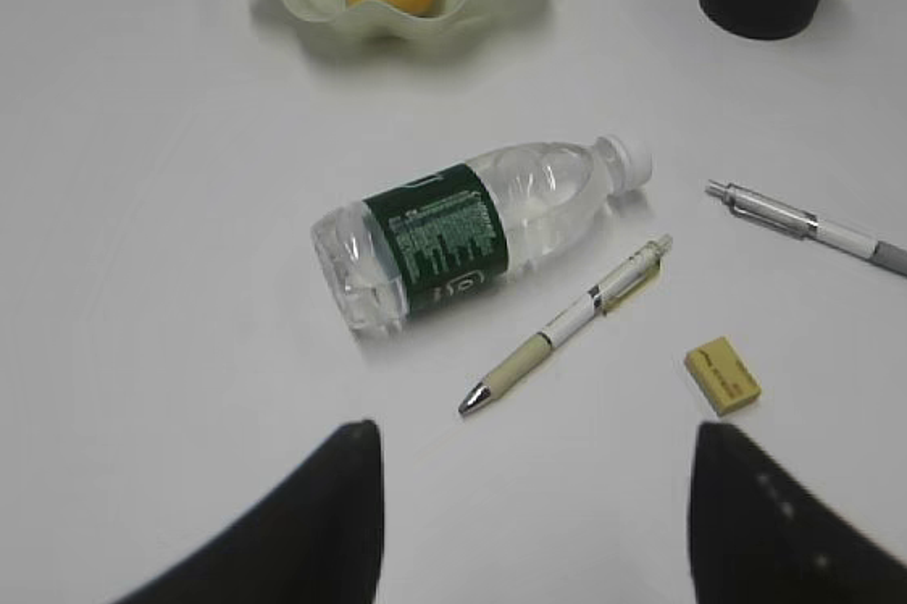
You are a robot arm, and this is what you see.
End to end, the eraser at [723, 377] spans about 3.4 centimeters.
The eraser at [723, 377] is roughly 2.2 centimeters across.
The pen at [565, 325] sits 38.9 centimeters from the camera.
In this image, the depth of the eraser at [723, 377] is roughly 37.2 centimeters.
